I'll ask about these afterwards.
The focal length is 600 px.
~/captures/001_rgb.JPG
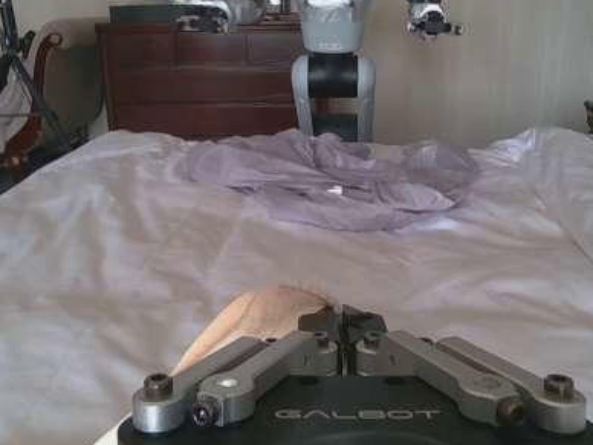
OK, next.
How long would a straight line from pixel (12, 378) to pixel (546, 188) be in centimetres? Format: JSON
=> {"answer_cm": 98.7}
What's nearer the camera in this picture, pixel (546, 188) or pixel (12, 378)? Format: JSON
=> {"answer": "pixel (12, 378)"}
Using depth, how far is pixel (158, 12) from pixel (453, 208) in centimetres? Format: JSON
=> {"answer_cm": 234.9}
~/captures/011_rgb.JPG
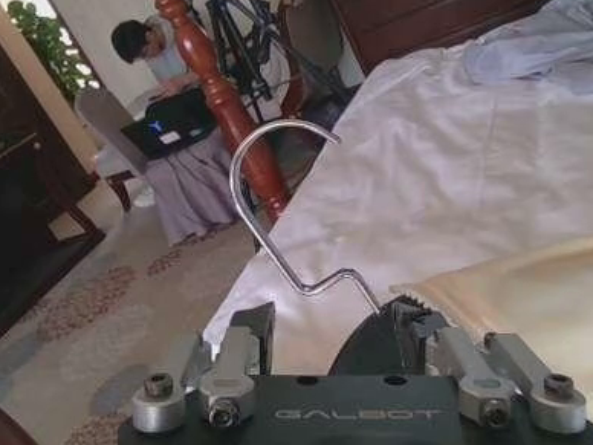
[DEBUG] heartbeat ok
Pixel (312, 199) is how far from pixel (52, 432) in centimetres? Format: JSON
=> {"answer_cm": 154.6}
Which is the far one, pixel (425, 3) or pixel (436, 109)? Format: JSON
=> {"answer": "pixel (425, 3)"}
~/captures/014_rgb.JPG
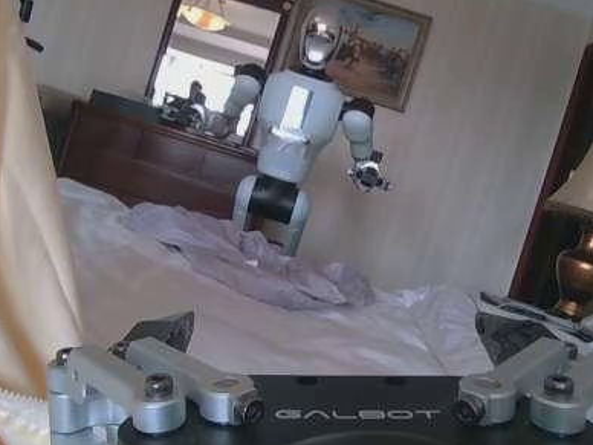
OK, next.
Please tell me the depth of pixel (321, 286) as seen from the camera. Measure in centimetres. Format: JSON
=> {"answer_cm": 119.9}
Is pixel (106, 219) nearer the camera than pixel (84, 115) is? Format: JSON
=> {"answer": true}
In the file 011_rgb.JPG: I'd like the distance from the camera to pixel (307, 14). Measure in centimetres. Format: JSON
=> {"answer_cm": 307.0}
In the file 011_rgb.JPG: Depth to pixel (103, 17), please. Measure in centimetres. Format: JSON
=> {"answer_cm": 422.6}
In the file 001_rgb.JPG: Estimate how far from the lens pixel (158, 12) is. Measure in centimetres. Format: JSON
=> {"answer_cm": 291.6}
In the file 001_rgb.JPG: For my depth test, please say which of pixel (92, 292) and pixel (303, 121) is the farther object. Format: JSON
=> {"answer": "pixel (303, 121)"}
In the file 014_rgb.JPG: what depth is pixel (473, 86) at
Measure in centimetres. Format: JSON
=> {"answer_cm": 362.2}
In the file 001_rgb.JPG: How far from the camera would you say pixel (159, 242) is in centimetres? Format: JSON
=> {"answer_cm": 93.9}
